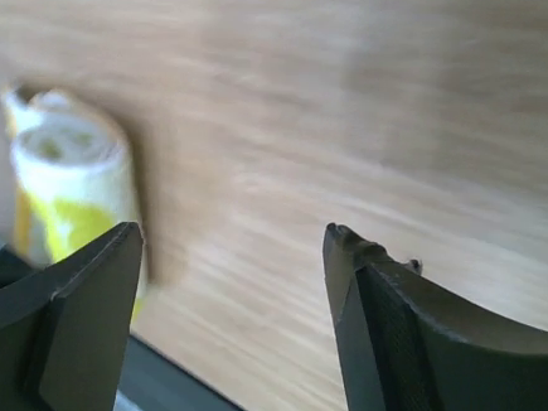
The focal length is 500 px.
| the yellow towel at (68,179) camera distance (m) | 0.23 |
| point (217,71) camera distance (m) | 0.19 |
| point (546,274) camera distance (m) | 0.16 |
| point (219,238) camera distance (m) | 0.25 |
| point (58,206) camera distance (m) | 0.24 |
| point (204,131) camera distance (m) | 0.21 |
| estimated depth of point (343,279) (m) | 0.14 |
